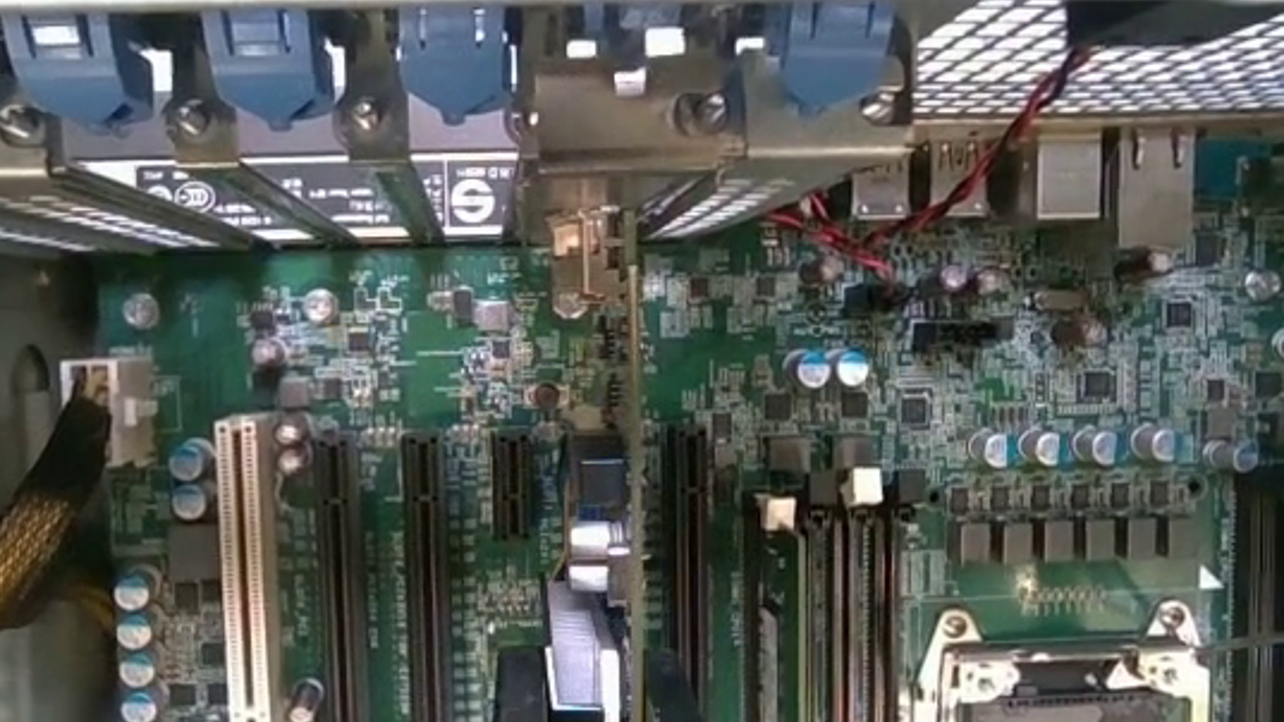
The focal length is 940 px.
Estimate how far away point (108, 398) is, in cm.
19.6
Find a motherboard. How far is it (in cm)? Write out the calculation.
Pixel: (936, 524)
Edges: (111, 509), (1242, 509)
Size in the image = 1242 - 111 = 1131 px
Physical size ≈ 27.6 cm
Depth = focal length * physical size / size in the image = 940 * 27.6 / 1131 = 22.9 cm
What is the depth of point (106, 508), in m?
0.221
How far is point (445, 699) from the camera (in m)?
0.225
